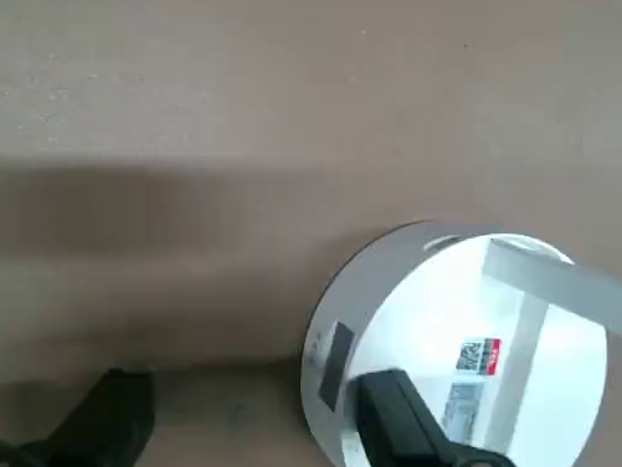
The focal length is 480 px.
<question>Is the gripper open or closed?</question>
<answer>Open</answer>
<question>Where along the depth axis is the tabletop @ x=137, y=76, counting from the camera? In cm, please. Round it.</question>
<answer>15</answer>
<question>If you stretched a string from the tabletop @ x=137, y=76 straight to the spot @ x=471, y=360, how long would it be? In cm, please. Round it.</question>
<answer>16</answer>
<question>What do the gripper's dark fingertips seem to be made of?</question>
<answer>Black plastic or rubber</answer>
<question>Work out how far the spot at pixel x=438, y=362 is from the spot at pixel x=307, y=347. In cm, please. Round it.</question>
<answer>5</answer>
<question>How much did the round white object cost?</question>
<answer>Can't tell from the photo</answer>
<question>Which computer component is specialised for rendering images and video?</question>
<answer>The graphics card (GPU)</answer>
